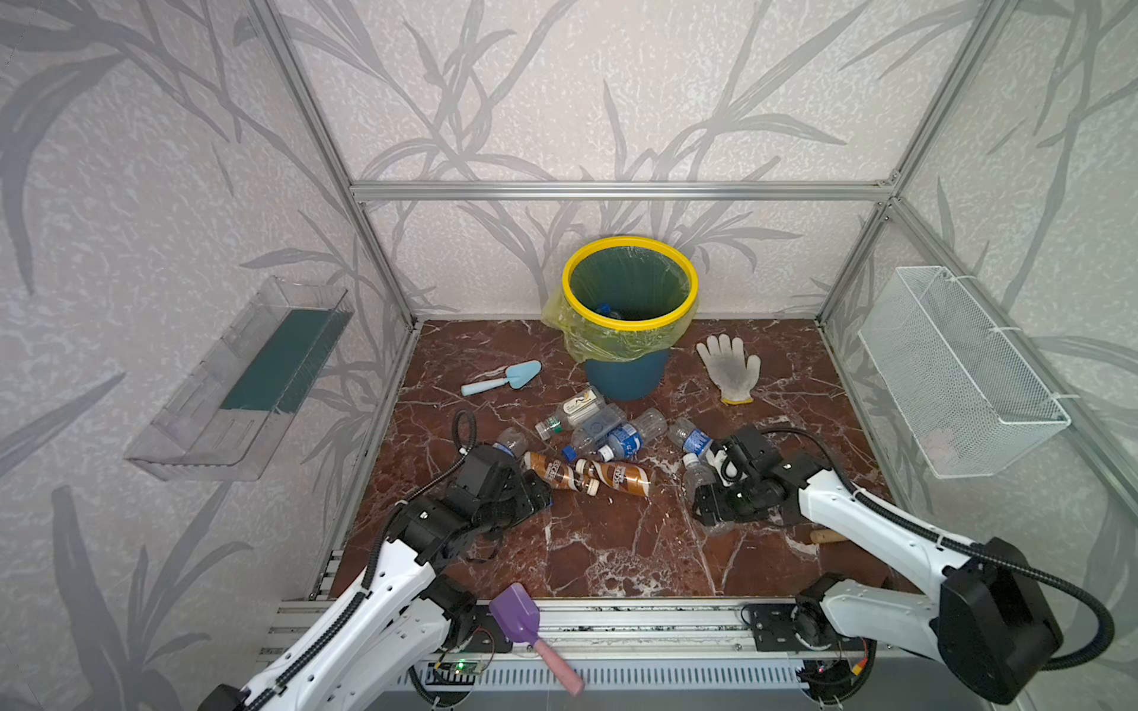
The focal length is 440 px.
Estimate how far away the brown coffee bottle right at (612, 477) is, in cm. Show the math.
Opposite edges: (575, 477), (649, 477)
True size ≈ 15.5 cm
Apparent size = 649 − 575 = 74 px
Distance from the camera = focal length × true size ÷ apparent size = 440 × 15.5 ÷ 74 = 92.2 cm
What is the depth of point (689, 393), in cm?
108.1
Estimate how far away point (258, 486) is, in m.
0.736
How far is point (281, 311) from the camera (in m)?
0.792
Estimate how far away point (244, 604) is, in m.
0.704
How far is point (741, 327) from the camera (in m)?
1.225
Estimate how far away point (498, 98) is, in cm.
84.8
